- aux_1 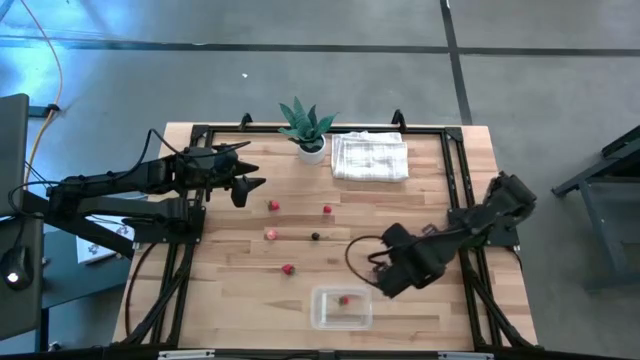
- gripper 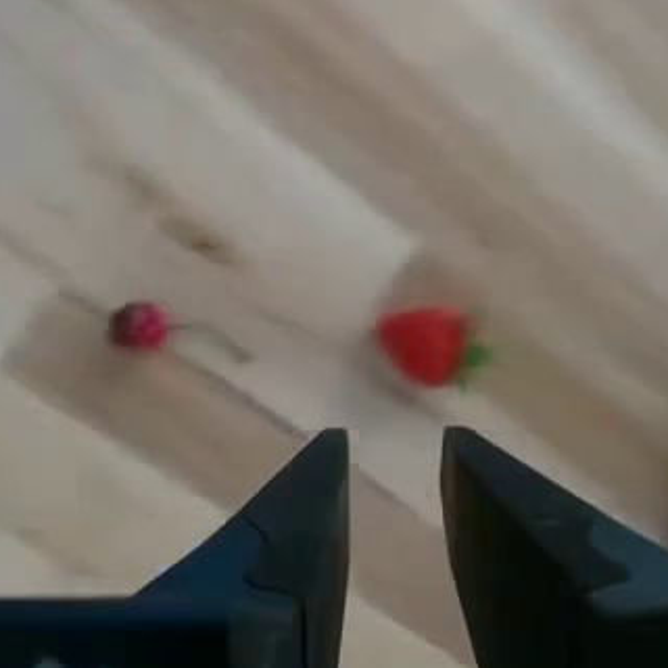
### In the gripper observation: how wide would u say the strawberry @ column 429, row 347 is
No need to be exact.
The true width of the strawberry @ column 429, row 347 is 34 millimetres.

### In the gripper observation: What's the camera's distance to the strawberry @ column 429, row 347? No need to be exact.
The camera is separated from the strawberry @ column 429, row 347 by 259 millimetres.

